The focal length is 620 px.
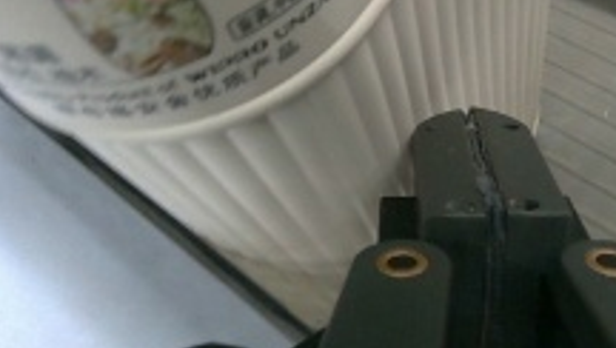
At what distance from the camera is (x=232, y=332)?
18.2 centimetres

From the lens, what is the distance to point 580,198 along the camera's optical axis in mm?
168

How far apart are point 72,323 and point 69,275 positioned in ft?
0.050

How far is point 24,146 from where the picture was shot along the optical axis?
0.230 m

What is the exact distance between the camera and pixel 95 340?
0.630 ft

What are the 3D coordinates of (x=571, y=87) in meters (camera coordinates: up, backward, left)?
(0.027, -0.183, -0.083)

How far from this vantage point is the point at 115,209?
20.9 cm

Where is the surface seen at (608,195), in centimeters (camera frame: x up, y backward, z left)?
(-0.7, -16.6, -8.6)

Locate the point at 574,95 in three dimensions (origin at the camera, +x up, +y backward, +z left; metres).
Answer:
(0.024, -0.182, -0.083)

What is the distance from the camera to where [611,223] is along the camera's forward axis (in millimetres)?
163

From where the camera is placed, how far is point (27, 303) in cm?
20.3

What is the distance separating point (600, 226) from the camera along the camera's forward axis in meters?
0.163

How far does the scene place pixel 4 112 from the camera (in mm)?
239
